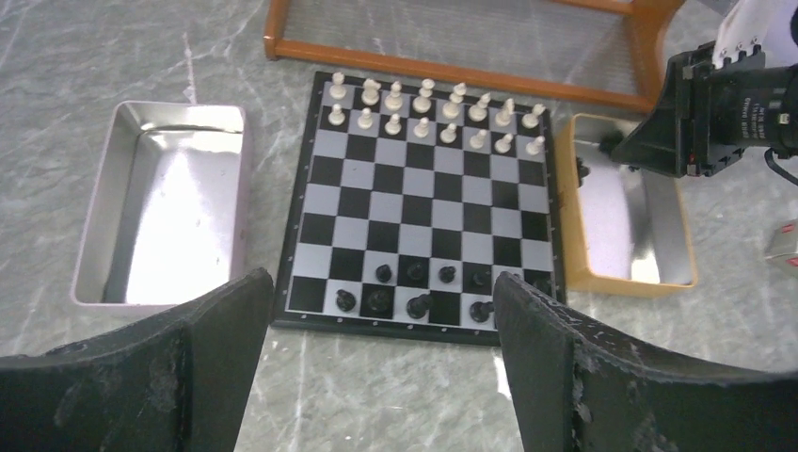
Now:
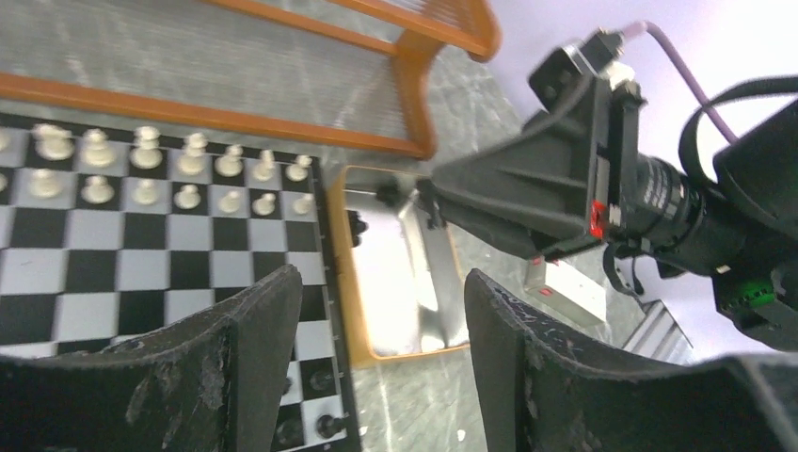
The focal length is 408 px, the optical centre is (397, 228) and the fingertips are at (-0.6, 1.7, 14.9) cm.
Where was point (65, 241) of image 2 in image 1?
[375, 158]
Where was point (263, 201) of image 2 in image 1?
[502, 141]
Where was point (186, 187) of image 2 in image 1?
[449, 127]
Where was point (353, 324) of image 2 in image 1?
[571, 249]
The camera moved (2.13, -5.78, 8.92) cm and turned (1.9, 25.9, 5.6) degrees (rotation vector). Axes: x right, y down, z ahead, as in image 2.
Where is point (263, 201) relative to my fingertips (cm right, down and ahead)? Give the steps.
Match in image 1: (502, 141)
Lens distortion: small
Without the rotation = (502, 141) rotated by (-1.9, -25.9, -5.6) degrees = (306, 155)
Disparity in y = 155 − 201 = -46 px
Pixels from centre = 155 − 228 = -73 px
Depth = (focal length × move down − pixels from centre × move ahead) / disparity = (408 × (-5.78) − (-73) × 8.92) / (-46) = (-2358.24 − (-651.16)) / (-46) = -1707.08 / (-46) = 37.1 cm
Right of the camera ≈ -12.4 cm
Down from the camera ≈ -2.4 cm
Offset = (right, down, depth) − fingertips = (-12.4, -2.4, 37.1) − (-0.6, 1.7, 14.9) = (-11.8, -4.1, 22.2) cm
Would closing now pinch that exact spot? no
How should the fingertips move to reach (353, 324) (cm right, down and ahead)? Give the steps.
Match in image 1: (571, 249)
Lens distortion: small
Without the rotation = (571, 249) rotated by (-1.9, -25.9, -5.6) degrees = (379, 253)
Disparity in y = 253 − 324 = -71 px
Pixels from centre = 253 − 228 = 25 px
Depth = (focal length × move down − pixels from centre × move ahead) / disparity = (408 × (-5.78) − 25 × 8.92) / (-71) = (-2358.24 − 223) / (-71) = -2581.24 / (-71) = 36.4 cm
Right of the camera = (x − centre x) × depth / focal length = (353 − 397) × 36.4 / 408 = -3.9 cm
Down from the camera = (y − centre y) × depth / focal length = (324 − 228) × 36.4 / 408 = 8.6 cm
Offset = (right, down, depth) − fingertips = (-3.9, 8.6, 36.4) − (-0.6, 1.7, 14.9) = (-3.3, 6.9, 21.5) cm
Would closing now pinch that exact spot? no
